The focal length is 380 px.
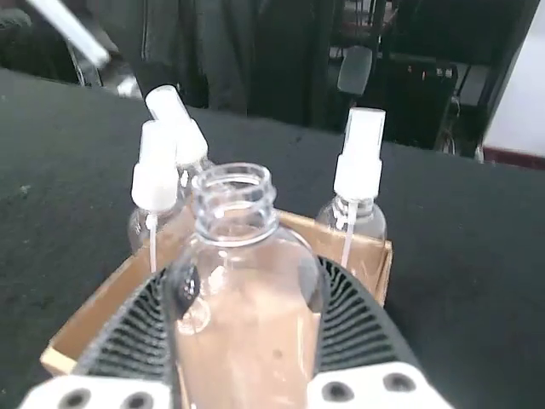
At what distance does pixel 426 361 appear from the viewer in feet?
0.792

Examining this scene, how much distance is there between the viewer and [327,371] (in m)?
0.082

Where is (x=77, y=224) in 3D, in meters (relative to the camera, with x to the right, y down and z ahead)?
(-0.170, 0.017, 0.324)

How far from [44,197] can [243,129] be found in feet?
0.683

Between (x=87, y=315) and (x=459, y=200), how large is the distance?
0.310 meters

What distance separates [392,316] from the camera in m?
0.264

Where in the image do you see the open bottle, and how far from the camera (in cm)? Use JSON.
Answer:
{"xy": [243, 289], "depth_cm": 10.5}

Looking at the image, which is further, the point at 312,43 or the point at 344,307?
the point at 312,43

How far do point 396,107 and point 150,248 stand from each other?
1.360 meters

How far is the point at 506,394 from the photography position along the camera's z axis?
8.91 inches

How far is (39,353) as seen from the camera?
24.4 centimetres

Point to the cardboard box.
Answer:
[379, 256]

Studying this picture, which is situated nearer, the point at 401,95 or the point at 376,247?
the point at 376,247

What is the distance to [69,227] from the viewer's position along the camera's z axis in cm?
32.2

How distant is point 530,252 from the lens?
30.6 cm

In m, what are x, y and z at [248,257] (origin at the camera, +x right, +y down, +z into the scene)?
(-0.009, 0.014, 0.105)

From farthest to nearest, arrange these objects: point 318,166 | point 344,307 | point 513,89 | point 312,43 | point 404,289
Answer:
1. point 513,89
2. point 312,43
3. point 318,166
4. point 404,289
5. point 344,307

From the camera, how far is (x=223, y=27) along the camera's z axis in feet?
1.799

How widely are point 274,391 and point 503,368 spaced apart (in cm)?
19.6
